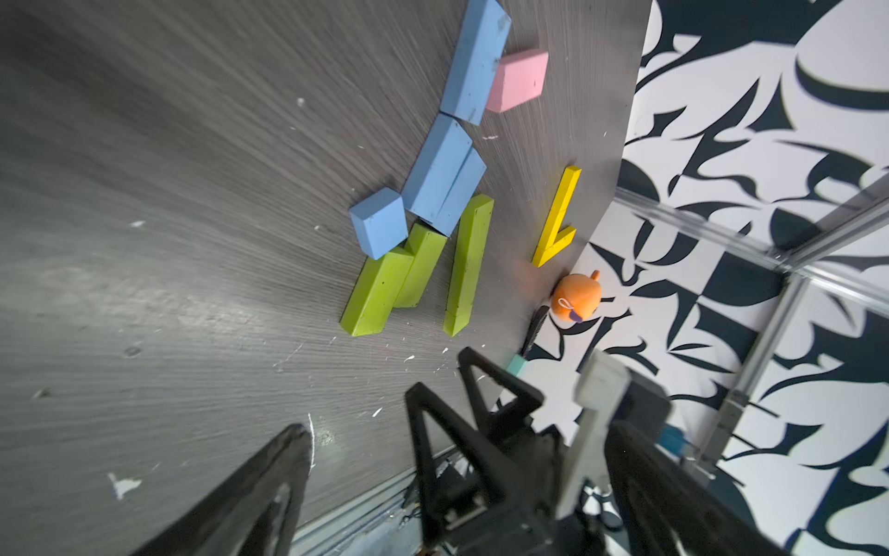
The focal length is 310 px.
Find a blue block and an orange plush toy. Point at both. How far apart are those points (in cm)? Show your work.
Blue block: pixel (486, 20), depth ≈ 17.3 cm
Orange plush toy: pixel (579, 290), depth ≈ 72.2 cm
Difference across the image ≈ 32.9 cm
Depth difference = 72.2 - 17.3 = 54.9 cm
Distance = √(difference across the image² + depth difference²) = √(32.9² + 54.9²) = 64.0 cm
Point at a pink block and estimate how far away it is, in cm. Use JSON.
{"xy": [516, 87], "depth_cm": 22.7}
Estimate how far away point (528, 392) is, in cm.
25.6
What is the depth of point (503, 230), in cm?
36.3
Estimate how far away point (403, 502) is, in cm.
51.5
